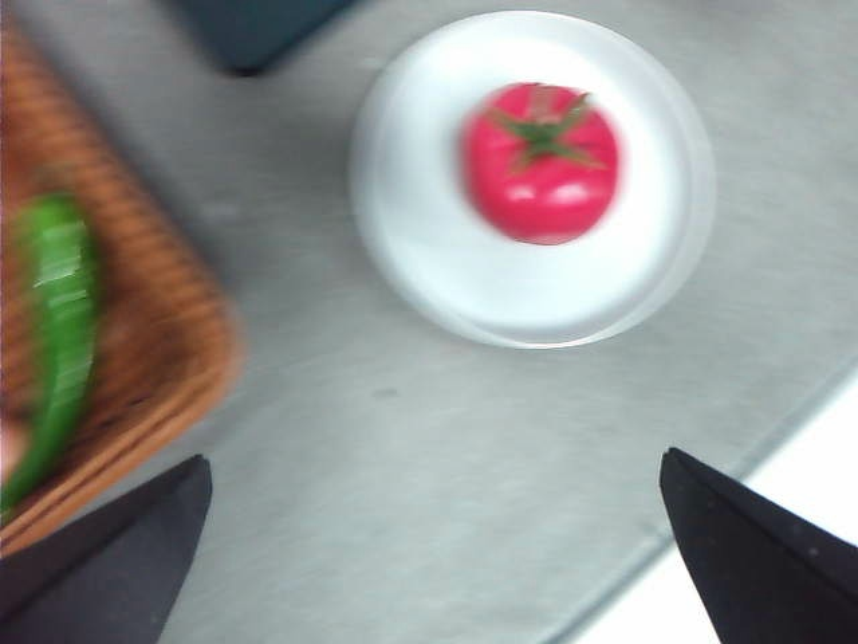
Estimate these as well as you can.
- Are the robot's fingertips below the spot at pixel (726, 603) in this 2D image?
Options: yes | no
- no
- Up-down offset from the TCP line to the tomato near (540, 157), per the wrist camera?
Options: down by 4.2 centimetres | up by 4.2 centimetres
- up by 4.2 centimetres
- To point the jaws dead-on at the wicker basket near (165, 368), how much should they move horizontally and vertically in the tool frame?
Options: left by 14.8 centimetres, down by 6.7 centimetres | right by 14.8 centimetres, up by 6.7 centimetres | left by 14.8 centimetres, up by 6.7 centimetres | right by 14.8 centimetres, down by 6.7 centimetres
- left by 14.8 centimetres, down by 6.7 centimetres
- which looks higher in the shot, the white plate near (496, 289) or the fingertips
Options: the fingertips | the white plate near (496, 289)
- the white plate near (496, 289)
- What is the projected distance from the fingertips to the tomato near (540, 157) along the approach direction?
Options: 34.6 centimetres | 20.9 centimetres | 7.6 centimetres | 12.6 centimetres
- 20.9 centimetres
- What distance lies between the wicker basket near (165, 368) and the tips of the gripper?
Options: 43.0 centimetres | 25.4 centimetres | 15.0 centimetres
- 25.4 centimetres
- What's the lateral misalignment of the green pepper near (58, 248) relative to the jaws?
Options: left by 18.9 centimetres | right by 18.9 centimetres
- left by 18.9 centimetres
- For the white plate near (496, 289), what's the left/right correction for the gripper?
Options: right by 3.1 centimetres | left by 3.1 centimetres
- right by 3.1 centimetres
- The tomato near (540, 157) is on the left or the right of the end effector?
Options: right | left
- right
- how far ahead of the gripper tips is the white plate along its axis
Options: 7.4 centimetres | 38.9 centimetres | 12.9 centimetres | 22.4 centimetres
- 22.4 centimetres
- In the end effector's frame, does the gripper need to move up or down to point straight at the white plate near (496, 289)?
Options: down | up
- down
